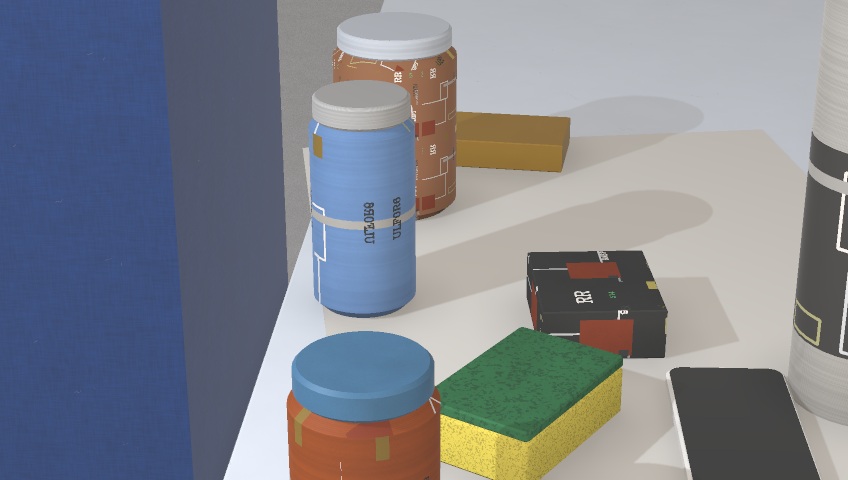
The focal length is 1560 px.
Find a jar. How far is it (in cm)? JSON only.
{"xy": [363, 197], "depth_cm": 94.8}
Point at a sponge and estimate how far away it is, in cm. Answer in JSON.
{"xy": [526, 405], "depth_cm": 80.8}
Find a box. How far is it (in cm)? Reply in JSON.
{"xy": [512, 141], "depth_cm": 122.6}
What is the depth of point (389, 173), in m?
0.947
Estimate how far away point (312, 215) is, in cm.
97.7
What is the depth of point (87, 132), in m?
1.822
